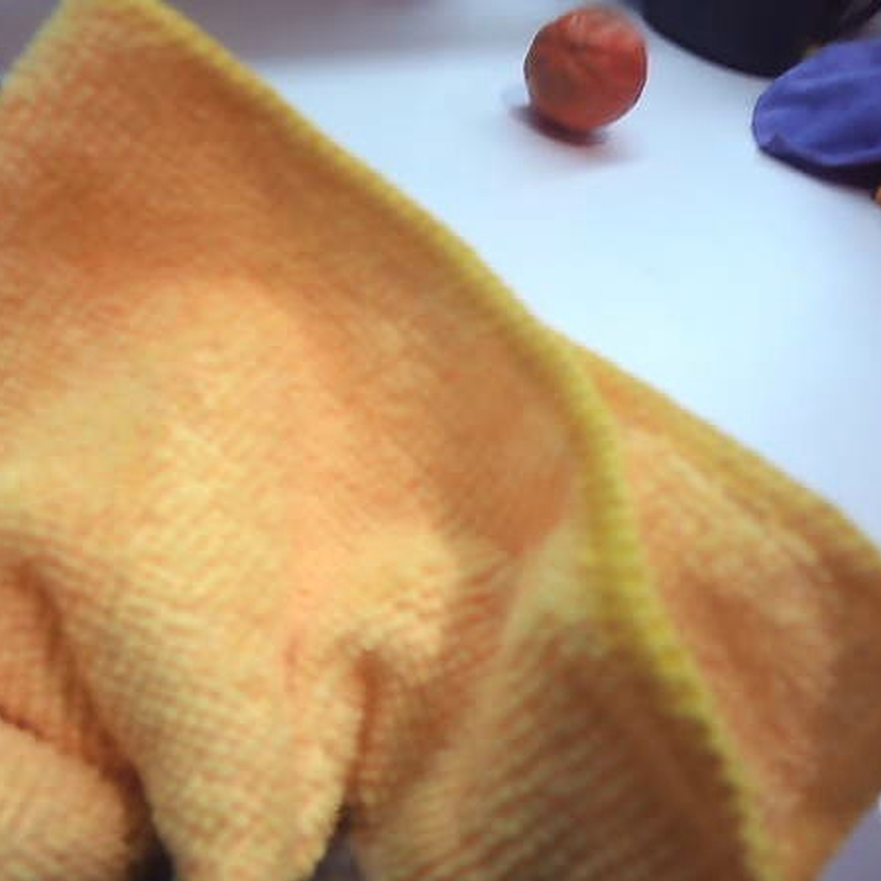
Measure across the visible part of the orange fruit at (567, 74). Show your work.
Actual size ≈ 7.8 cm
Endpoints: (524, 74), (646, 74)
Apparent size = 646 - 524 = 122 px
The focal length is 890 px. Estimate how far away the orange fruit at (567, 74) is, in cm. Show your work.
Depth = focal length × actual size / apparent size = 890 × 7.8 / 122 = 56.9 cm
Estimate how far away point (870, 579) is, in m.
0.096
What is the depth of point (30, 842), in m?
0.091
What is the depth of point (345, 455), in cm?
11.1
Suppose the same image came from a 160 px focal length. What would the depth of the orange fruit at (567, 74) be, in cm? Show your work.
Depth = focal length × actual size / apparent size = 160 × 7.8 / 122 = 10.2 cm
